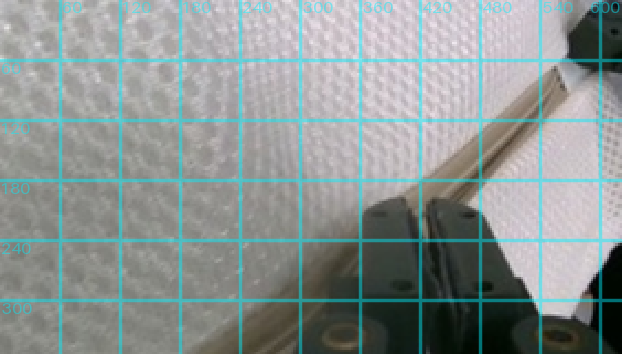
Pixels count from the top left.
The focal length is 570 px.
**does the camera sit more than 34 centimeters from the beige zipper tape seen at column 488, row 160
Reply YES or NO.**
NO

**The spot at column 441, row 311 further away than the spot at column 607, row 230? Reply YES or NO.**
NO

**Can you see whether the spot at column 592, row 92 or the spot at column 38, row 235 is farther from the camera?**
spot at column 592, row 92

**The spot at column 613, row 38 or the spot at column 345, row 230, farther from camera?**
spot at column 613, row 38

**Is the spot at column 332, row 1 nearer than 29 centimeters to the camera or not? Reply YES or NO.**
YES

